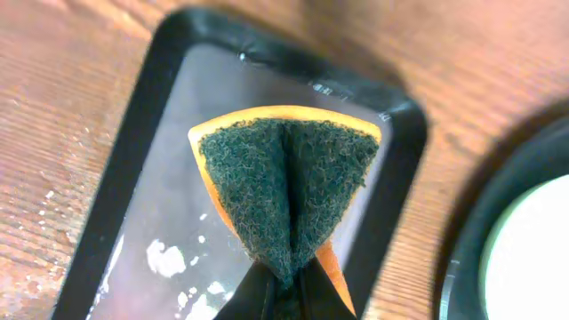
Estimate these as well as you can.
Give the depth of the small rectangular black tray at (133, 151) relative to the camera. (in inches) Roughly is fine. The small rectangular black tray at (133, 151) lies at roughly 7 in from the camera.
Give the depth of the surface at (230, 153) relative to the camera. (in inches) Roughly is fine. The surface at (230, 153) lies at roughly 4 in from the camera.
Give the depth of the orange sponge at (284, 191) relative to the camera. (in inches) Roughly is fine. The orange sponge at (284, 191) lies at roughly 3 in from the camera.
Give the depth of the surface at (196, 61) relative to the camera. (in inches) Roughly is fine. The surface at (196, 61) lies at roughly 8 in from the camera.
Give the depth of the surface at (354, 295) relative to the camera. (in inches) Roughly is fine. The surface at (354, 295) lies at roughly 8 in from the camera.
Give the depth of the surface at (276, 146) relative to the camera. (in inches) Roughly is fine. The surface at (276, 146) lies at roughly 4 in from the camera.
